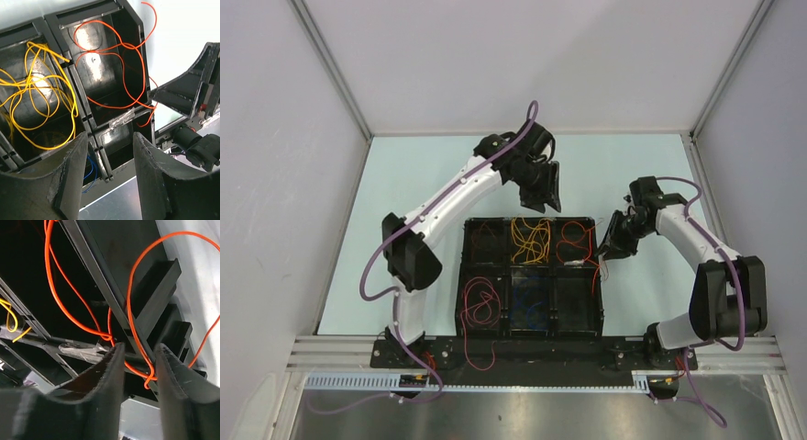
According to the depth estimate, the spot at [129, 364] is 0.175 m from the camera.
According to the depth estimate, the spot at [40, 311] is 0.219 m from the camera.
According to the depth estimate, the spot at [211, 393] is 0.068 m from the camera.
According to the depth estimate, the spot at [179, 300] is 0.214 m from the camera.
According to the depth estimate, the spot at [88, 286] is 0.257 m from the camera.
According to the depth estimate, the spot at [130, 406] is 0.533 m from the camera.
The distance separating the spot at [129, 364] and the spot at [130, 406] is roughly 0.389 m.
